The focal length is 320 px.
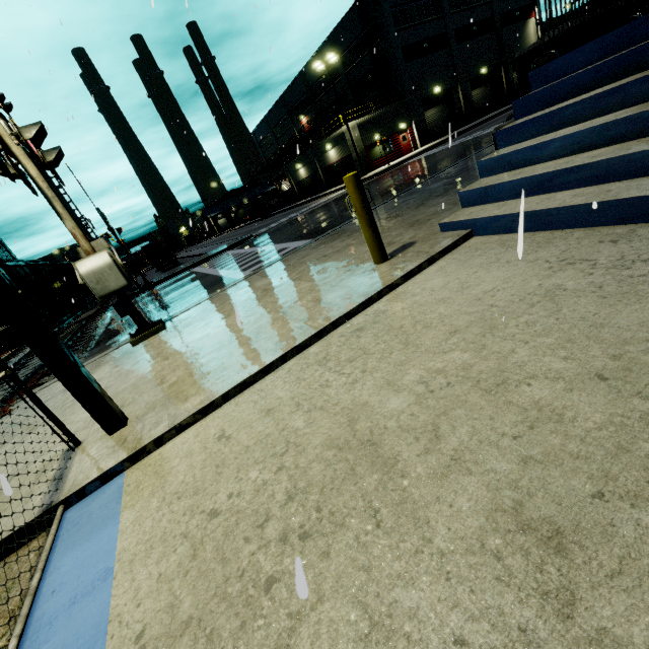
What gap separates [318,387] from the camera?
2.58 m

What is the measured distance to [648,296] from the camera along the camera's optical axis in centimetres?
197

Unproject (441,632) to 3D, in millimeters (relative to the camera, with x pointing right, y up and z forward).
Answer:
(377, -990, 1044)

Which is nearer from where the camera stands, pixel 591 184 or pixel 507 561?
pixel 507 561

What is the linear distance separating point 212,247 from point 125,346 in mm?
26589

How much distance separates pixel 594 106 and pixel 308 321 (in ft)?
13.5

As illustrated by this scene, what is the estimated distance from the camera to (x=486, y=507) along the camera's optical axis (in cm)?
131

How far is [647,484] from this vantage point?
1160 mm

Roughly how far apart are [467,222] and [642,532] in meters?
3.72

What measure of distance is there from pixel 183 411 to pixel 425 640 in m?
2.53

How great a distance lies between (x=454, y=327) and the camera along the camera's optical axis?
254 centimetres

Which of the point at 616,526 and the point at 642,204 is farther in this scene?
the point at 642,204

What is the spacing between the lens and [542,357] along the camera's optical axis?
1.89 metres

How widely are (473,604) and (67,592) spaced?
2.14 metres

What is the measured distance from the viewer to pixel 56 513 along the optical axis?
2.45 meters

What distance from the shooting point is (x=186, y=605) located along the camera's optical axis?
147cm

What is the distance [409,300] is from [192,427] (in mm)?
2366

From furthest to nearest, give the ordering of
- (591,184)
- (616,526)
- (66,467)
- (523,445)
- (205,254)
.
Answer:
(205,254), (591,184), (66,467), (523,445), (616,526)

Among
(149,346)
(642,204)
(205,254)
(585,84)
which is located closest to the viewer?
(642,204)

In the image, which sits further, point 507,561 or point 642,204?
point 642,204

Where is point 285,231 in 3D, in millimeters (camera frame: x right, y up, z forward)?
(-2111, 5017, 17547)

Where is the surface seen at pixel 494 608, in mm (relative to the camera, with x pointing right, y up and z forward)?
(544, -912, 1040)

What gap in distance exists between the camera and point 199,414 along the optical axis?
2885 mm
